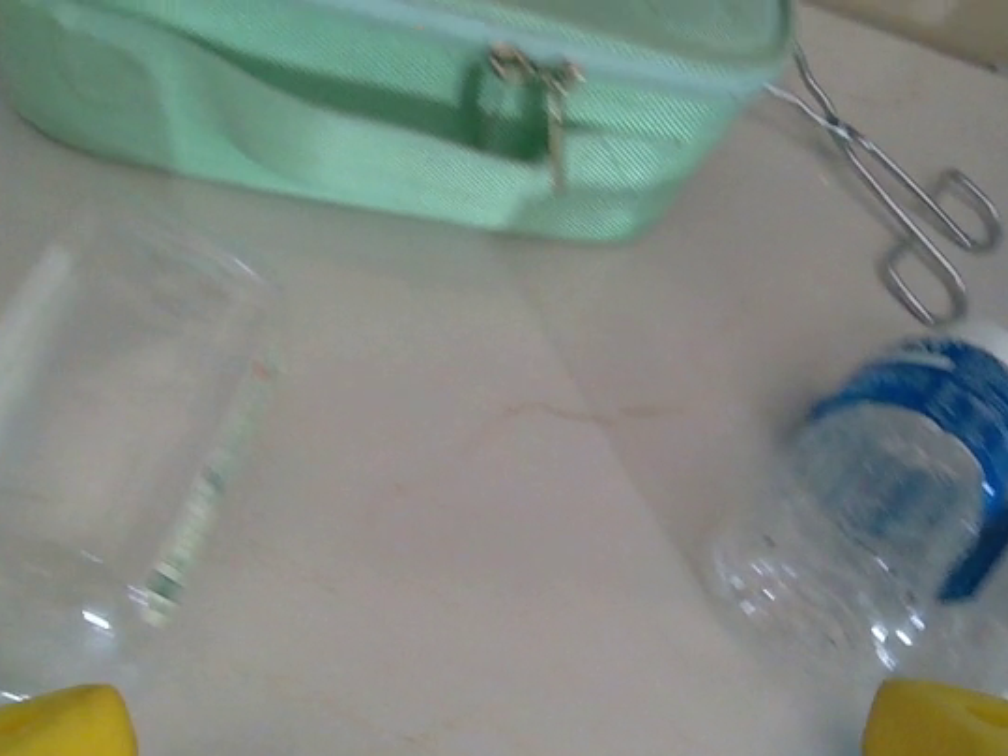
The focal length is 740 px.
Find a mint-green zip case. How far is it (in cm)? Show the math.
Pixel: (524, 116)
Edges: (28, 119), (732, 119)
Span in the image = 732 - 28 = 704 px
Physical span ≈ 23.0 cm
Depth = focal length · physical span / span in the image = 740 · 23.0 / 704 = 24.2 cm
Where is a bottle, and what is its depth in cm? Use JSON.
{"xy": [885, 485], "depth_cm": 22.2}
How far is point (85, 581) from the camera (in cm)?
19.7
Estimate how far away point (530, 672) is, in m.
0.22
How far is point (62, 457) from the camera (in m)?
0.21
